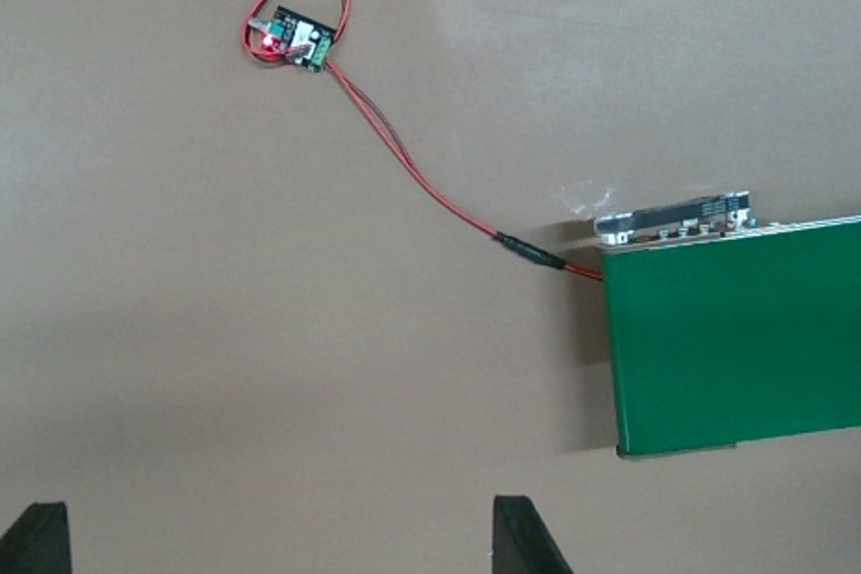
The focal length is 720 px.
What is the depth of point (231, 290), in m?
0.580
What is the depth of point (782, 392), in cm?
50.4
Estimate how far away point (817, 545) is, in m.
0.593
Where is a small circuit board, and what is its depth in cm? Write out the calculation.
Location: (297, 36)
Edge pixels: (265, 25), (327, 52)
Apparent span = sqrt((327 - 265)**2 + (52 - 25)**2) = 68 px
True span ~ 5.0 cm
Depth = focal length * true span / apparent span = 720 * 5.0 / 68 = 52.9 cm
